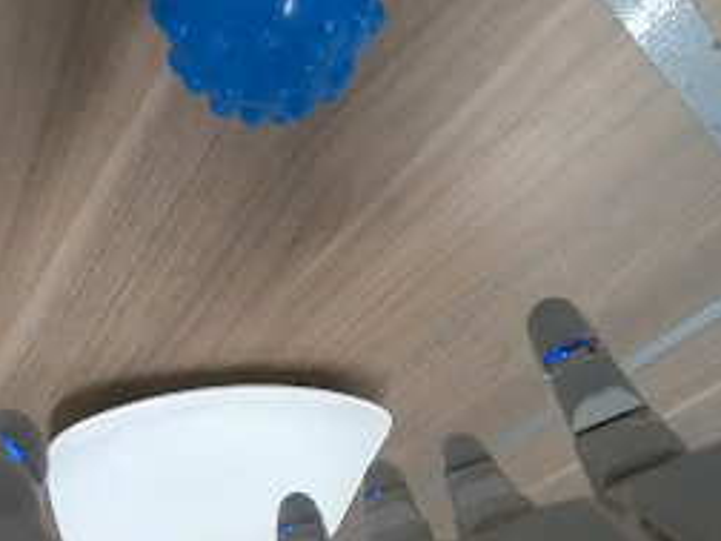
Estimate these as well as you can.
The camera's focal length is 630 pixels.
Comparing the point at column 648, row 333 and the point at column 347, row 135, the more distant object is the point at column 648, row 333.
Comparing how far the point at column 201, row 167 and the point at column 70, row 382 are from the camera, the nearer is the point at column 201, row 167.
Of the point at column 484, row 224 and the point at column 510, row 407, the one farther from the camera is the point at column 510, row 407.
The distance separating the point at column 70, row 382 and the point at column 347, row 135 is roughly 18.3cm.
The point at column 556, row 24 is at a depth of 25.8cm.
